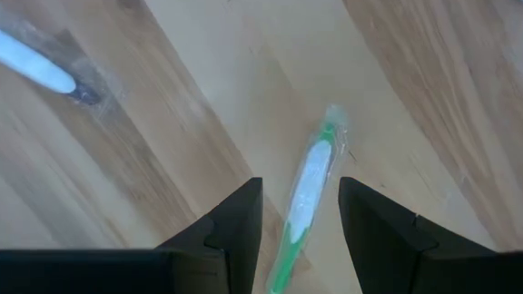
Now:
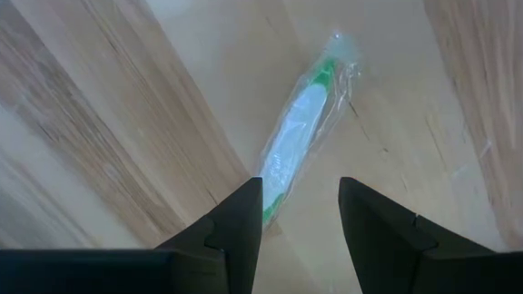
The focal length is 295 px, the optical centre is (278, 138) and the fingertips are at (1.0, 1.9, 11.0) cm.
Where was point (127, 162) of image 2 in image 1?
[186, 211]
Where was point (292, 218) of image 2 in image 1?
[319, 254]
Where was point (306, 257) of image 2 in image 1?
[334, 289]
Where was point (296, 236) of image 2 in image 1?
[323, 270]
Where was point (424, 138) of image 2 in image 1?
[412, 174]
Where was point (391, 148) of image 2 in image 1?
[387, 184]
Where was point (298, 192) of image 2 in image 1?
[320, 227]
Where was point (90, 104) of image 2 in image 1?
[164, 170]
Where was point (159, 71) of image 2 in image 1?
[211, 140]
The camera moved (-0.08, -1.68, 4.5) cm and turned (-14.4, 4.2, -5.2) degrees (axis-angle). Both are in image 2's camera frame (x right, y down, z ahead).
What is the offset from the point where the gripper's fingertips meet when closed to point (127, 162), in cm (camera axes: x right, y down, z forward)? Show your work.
Same point in image 1: (186, 211)
Lens distortion: small
With the camera's turn undone = (186, 211) rotated by (14.4, -4.2, 5.2) degrees = (161, 127)
Parallax in y = 127 - 162 = -35 px
Pixels from centre = 127 - 138 = -11 px
Depth = (focal length * move down - pixels from centre * move ahead) / parallax = (295 * (-1.68) - (-11) * 4.5) / (-35) = (-495.6 - (-49.5)) / (-35) = -446.1 / (-35) = 12.7 cm
Right of the camera = (x - centre x) * depth / focal length = (127 - 278) * 12.7 / 295 = -6.5 cm
Down from the camera = (y - centre y) * depth / focal length = (162 - 138) * 12.7 / 295 = 1.0 cm
From the fingertips = (right, down, depth) - fingertips = (-6.5, 1.0, 12.7) - (1.0, 1.9, 11.0) = (-7.5, -0.9, 1.7) cm
If I closed now, would that point be between the fingertips? no
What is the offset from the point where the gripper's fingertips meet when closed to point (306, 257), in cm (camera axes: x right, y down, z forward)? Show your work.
Same point in image 1: (334, 289)
Lens distortion: small
With the camera's turn undone = (334, 289) rotated by (14.4, -4.2, 5.2) degrees = (299, 207)
Parallax in y = 207 - 257 = -50 px
Pixels from centre = 207 - 138 = 69 px
Depth = (focal length * move down - pixels from centre * move ahead) / parallax = (295 * (-1.68) - 69 * 4.5) / (-50) = (-495.6 - 310.5) / (-50) = -806.1 / (-50) = 16.1 cm
Right of the camera = (x - centre x) * depth / focal length = (306 - 278) * 16.1 / 295 = 1.5 cm
Down from the camera = (y - centre y) * depth / focal length = (257 - 138) * 16.1 / 295 = 6.5 cm
From the fingertips = (right, down, depth) - fingertips = (1.5, 6.5, 16.1) - (1.0, 1.9, 11.0) = (0.5, 4.6, 5.1) cm
If I closed now, would that point be between the fingertips? no
